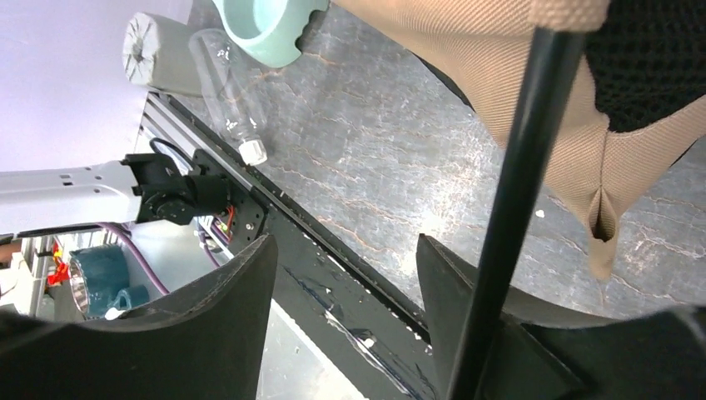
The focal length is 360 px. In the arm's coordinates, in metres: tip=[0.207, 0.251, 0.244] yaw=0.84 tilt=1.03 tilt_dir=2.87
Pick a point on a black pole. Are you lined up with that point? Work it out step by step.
Black pole: at (557, 46)
Spot straight below the gripper: (493, 216)
Gap right in the picture ≈ 0.084 m
Gap up in the picture ≈ 0.038 m
Picture right, in the arm's axes = (cos(yaw), sin(yaw)) = (cos(0.84), sin(0.84)) = (0.667, 0.745)
Picture up, in the arm's axes = (-sin(yaw), cos(yaw)) = (-0.745, 0.667)
Move = gap right × picture right + gap up × picture up = 0.084 × (0.667, 0.745) + 0.038 × (-0.745, 0.667) = (0.028, 0.088) m
Goal = tip + move = (0.207, 0.251) + (0.028, 0.088) = (0.235, 0.339) m
Length of the move = √(0.028² + 0.088²) = 0.092 m
Lined up (within 0.02 m)? 0.092 ≥ 0.02, so no
